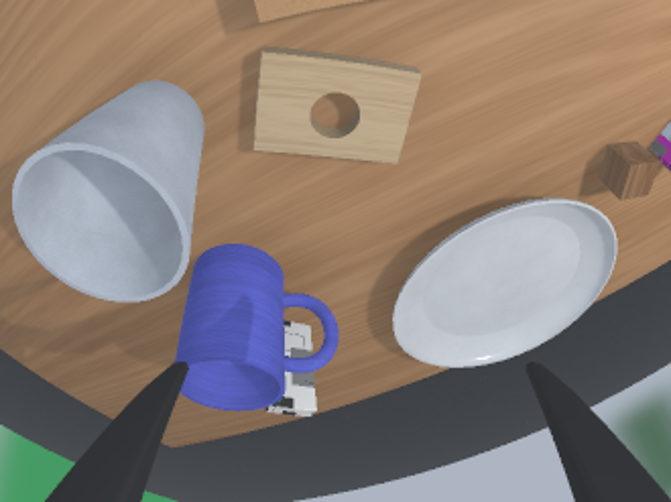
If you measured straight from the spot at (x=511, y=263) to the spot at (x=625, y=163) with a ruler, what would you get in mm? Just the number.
125

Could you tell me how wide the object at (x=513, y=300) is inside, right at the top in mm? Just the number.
206

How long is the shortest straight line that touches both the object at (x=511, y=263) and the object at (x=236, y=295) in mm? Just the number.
52

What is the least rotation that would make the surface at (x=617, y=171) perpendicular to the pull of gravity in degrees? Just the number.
89

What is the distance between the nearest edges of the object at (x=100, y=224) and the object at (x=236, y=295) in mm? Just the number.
55

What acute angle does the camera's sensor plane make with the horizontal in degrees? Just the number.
43

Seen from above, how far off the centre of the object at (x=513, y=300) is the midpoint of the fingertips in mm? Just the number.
207

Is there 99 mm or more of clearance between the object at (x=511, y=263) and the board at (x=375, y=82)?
no

